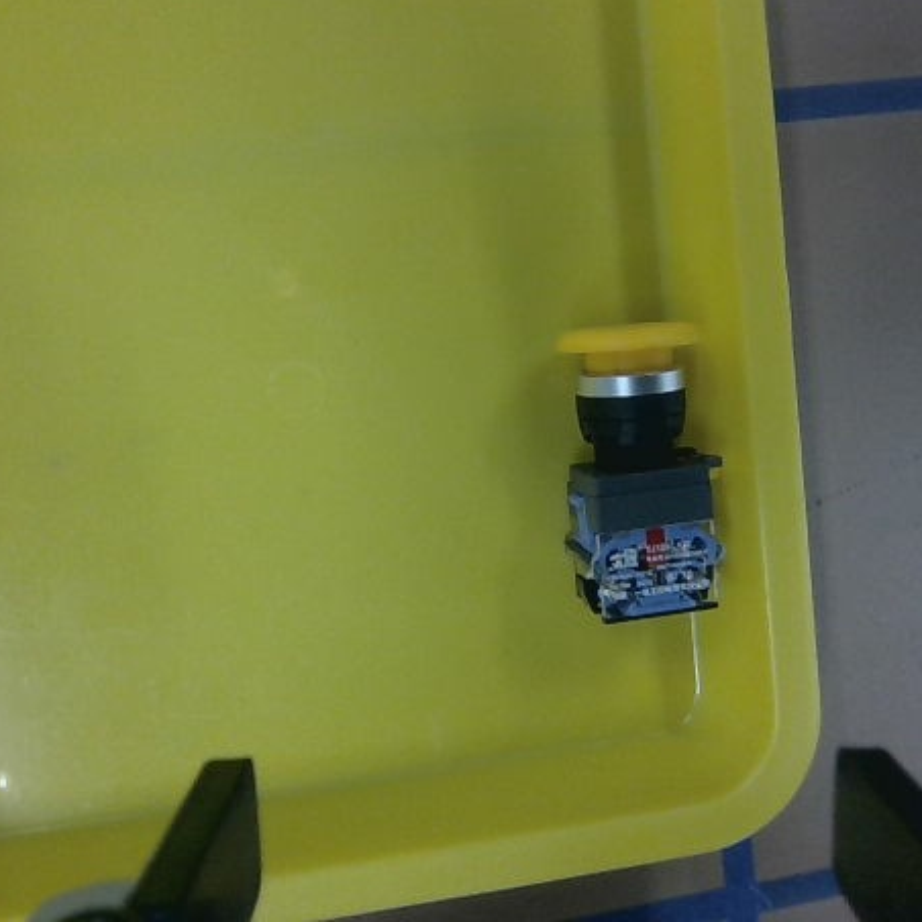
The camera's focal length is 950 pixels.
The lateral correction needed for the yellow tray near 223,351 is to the left.
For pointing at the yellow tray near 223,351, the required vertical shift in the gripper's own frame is up.
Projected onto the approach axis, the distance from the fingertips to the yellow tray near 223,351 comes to 4.2 in.
